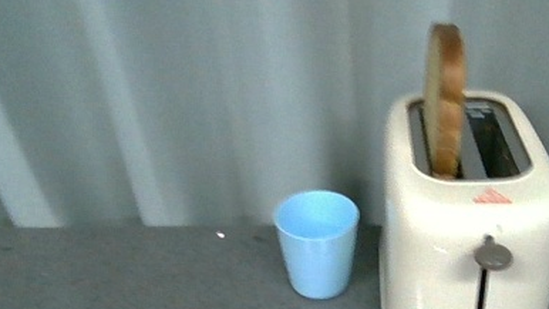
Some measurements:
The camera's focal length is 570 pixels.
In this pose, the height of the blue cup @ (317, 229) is 83mm.
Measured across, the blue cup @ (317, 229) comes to 67mm.
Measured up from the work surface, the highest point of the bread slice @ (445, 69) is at 248mm.
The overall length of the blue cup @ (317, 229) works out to 106mm.
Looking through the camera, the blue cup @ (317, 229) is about 580mm away.
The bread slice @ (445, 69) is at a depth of 424mm.
